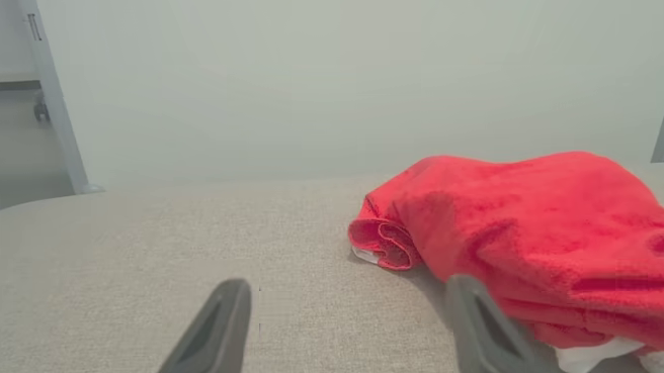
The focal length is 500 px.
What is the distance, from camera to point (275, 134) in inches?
31.49

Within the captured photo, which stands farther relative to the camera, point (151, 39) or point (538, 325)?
point (151, 39)

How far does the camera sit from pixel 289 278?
33.6cm

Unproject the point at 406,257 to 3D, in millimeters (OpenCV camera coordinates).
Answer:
(51, 49, 337)

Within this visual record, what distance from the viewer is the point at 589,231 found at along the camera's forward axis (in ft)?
0.740

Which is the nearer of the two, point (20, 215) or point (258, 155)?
point (20, 215)

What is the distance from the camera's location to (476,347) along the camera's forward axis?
8.1 cm

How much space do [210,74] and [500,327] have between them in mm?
727

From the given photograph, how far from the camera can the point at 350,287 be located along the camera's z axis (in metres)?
0.323

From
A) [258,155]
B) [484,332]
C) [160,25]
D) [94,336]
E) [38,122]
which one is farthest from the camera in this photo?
[38,122]

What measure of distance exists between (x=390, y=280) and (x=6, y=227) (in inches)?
13.32

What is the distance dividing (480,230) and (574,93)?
651 millimetres

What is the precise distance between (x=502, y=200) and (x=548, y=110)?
0.620 m

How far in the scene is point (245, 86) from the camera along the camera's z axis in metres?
0.766

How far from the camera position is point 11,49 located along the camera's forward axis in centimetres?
247.6

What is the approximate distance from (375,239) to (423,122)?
1.598 ft

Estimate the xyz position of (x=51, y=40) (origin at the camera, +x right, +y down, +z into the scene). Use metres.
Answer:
(-0.395, -0.204, 0.734)

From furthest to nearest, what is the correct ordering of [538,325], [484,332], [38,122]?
[38,122]
[538,325]
[484,332]

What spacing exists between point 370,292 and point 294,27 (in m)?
0.512

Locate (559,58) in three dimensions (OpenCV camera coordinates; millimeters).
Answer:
(348, -196, 766)

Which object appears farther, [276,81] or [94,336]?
[276,81]

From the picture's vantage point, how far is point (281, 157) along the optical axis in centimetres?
81.5

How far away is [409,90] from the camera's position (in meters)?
0.777
